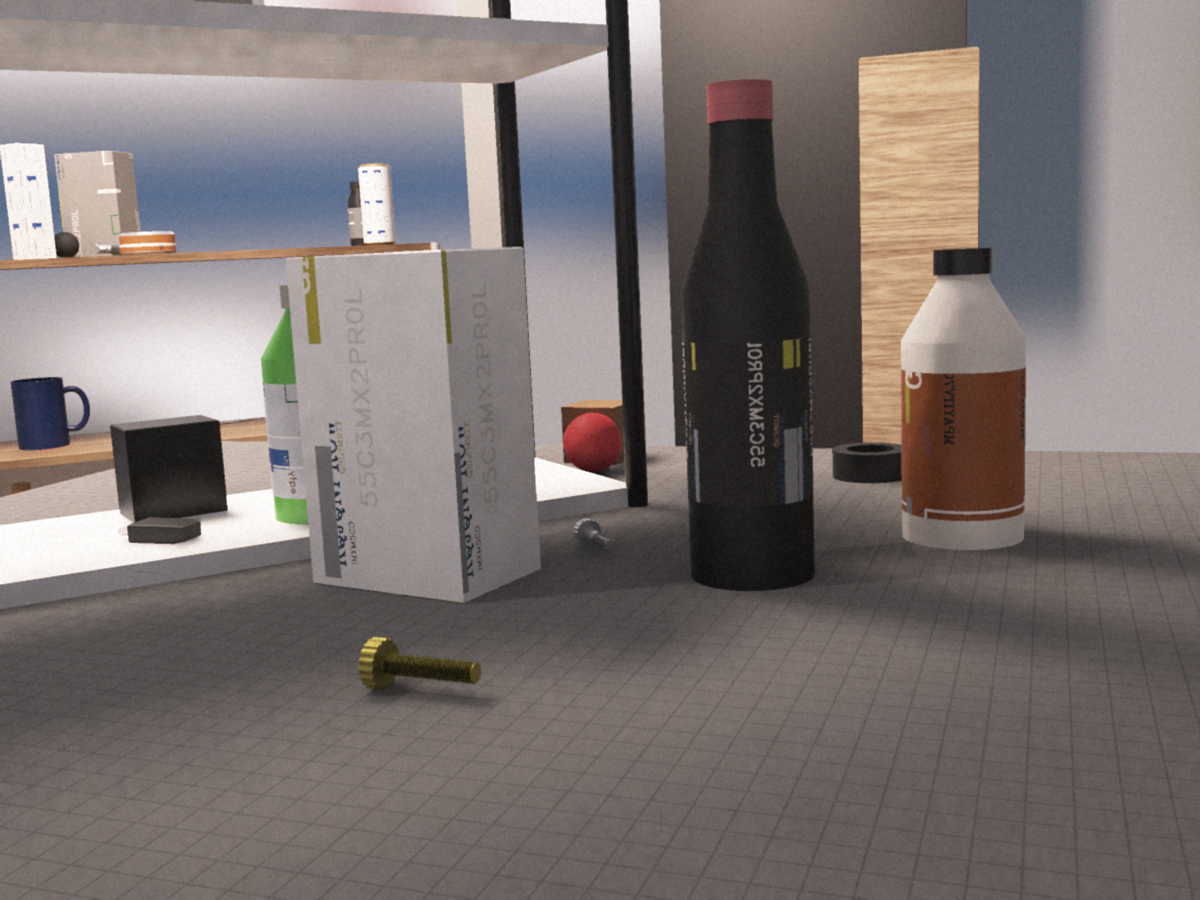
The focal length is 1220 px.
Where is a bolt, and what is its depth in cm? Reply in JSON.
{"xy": [591, 534], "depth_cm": 65.8}
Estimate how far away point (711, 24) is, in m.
2.803
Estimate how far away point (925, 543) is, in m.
0.635
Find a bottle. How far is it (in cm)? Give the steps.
Location: (747, 364)
Edges: (740, 80), (752, 590)
Apparent span = sqrt((752 - 740)^2 + (590 - 80)^2) = 510 px
Actual span: about 23.1 cm
Depth = focal length * actual span / apparent span = 1220 * 23.1 / 510 = 55.3 cm
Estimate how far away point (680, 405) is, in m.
2.980
